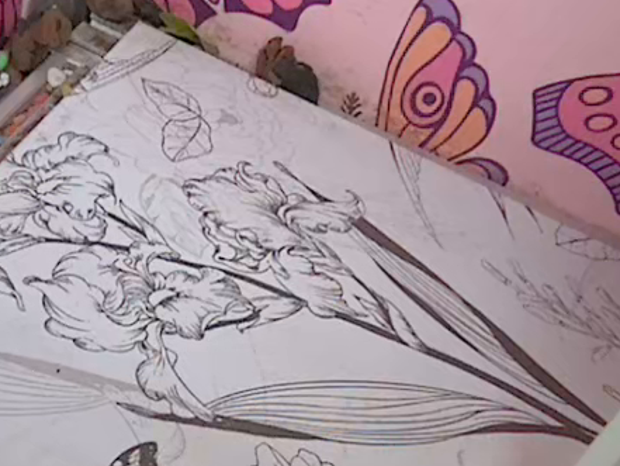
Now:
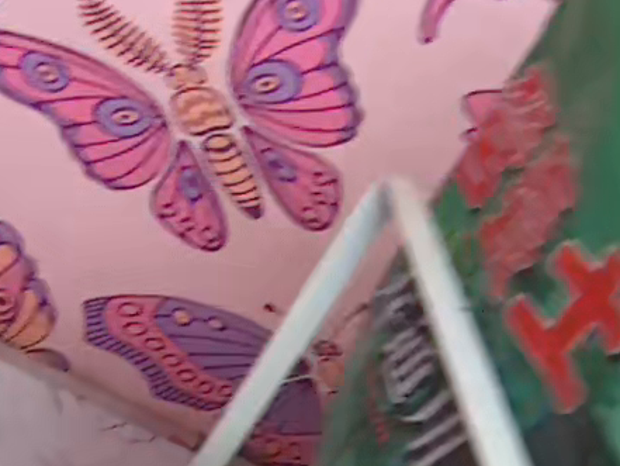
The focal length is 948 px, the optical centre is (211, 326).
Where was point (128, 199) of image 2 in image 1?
out of view
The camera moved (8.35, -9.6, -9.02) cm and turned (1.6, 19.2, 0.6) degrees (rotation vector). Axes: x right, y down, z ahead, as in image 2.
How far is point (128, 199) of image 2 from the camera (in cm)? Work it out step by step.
Match in image 1: out of view, so can't triangulate
Depth by eye ~ 61.5 cm
